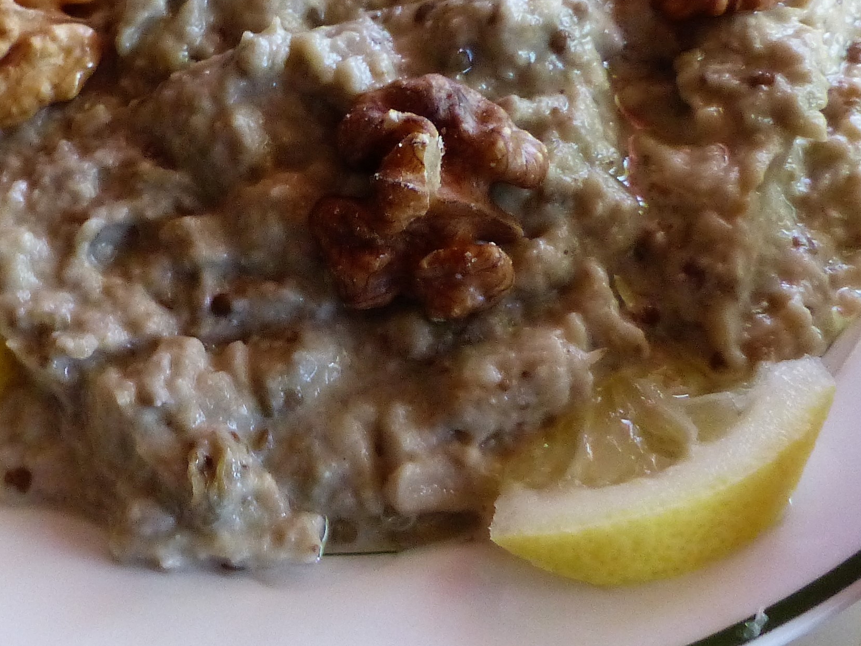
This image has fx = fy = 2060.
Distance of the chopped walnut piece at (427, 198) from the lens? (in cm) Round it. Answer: 29 cm
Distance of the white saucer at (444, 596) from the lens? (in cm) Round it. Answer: 28 cm
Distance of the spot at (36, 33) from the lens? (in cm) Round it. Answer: 32 cm
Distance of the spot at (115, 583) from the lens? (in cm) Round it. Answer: 29 cm
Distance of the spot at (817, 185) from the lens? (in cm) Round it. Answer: 31 cm
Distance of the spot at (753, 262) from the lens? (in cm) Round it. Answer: 30 cm
